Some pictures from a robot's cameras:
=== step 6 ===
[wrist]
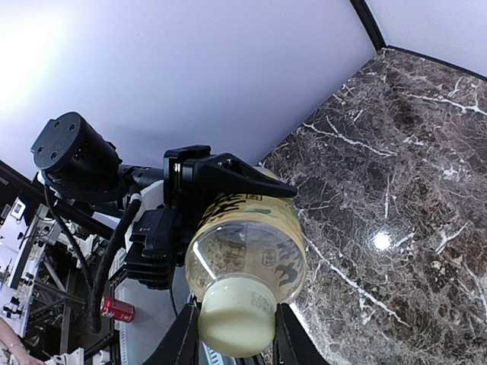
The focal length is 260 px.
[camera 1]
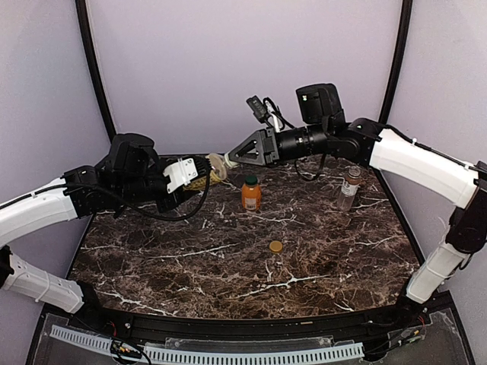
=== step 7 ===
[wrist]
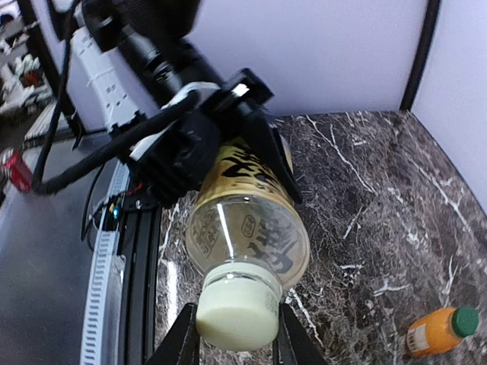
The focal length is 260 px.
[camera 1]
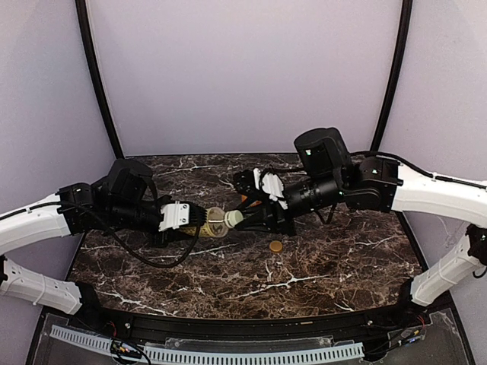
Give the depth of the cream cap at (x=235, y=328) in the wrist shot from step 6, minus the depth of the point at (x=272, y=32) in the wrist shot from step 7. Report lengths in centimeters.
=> -45.0
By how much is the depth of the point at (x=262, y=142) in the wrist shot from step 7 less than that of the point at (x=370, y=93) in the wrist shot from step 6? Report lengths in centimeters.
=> 39.1
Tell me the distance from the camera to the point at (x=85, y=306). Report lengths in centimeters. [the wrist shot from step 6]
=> 275.4
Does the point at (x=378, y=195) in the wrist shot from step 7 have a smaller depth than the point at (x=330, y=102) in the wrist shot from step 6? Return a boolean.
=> true
